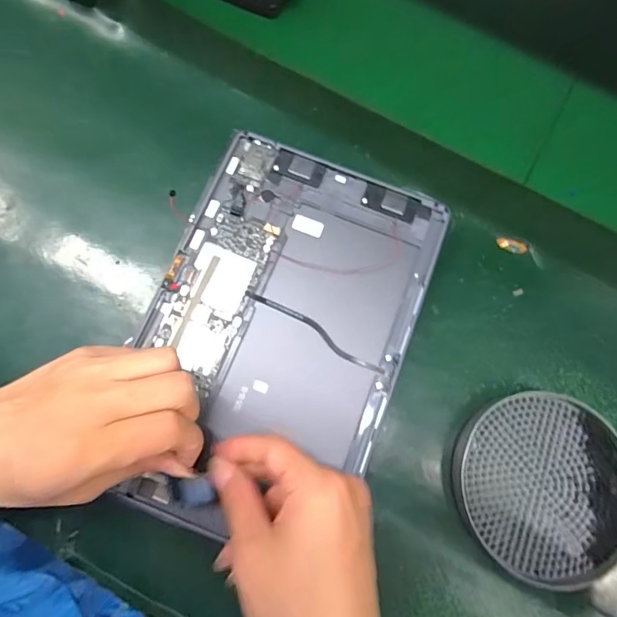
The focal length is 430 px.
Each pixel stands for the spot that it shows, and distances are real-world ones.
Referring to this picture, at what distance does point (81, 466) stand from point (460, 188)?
31.2cm

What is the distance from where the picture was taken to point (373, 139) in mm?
344

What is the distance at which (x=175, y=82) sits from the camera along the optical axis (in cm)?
35.3

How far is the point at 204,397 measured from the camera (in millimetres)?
277

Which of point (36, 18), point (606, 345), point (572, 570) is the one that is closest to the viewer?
point (572, 570)

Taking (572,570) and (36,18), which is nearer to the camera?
(572,570)

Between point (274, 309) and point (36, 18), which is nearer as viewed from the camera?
point (274, 309)

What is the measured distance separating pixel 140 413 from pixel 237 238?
0.452 ft

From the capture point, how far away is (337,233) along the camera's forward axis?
0.31 metres

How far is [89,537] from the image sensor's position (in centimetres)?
27.8

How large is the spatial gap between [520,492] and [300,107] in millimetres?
326

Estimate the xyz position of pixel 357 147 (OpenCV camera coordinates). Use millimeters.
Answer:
(39, -130, 340)

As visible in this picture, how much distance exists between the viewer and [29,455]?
193 millimetres

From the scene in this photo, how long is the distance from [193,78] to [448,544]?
1.315 feet

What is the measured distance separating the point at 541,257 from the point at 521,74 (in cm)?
17.7

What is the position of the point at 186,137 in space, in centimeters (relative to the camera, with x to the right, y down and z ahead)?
(-9.9, -14.0, 34.4)

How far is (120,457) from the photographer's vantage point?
0.653 feet

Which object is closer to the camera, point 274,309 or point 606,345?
point 274,309

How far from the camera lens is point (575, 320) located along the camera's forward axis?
324mm

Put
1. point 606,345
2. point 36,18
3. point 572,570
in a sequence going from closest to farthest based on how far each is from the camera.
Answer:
point 572,570 → point 606,345 → point 36,18

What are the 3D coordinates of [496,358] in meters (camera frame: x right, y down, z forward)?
(0.137, 0.036, 0.314)

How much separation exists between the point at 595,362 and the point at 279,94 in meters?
0.32

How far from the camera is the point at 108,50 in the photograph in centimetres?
35.1
